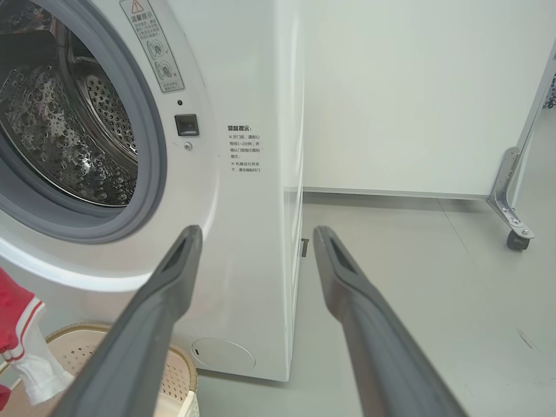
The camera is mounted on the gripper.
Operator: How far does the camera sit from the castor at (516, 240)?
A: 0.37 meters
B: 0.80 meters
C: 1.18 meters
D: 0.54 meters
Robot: B: 0.80 meters
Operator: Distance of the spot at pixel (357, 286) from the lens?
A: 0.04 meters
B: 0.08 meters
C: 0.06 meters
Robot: B: 0.08 meters
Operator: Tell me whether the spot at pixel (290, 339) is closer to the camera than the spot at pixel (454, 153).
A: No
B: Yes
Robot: B: Yes
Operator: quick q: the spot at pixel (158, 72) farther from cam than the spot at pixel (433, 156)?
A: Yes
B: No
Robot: B: No
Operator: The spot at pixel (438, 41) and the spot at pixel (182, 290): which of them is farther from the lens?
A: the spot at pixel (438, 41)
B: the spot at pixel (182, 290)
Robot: A: the spot at pixel (438, 41)
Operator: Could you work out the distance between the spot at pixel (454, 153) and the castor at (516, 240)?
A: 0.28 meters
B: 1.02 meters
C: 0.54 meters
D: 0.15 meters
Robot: A: 0.28 meters
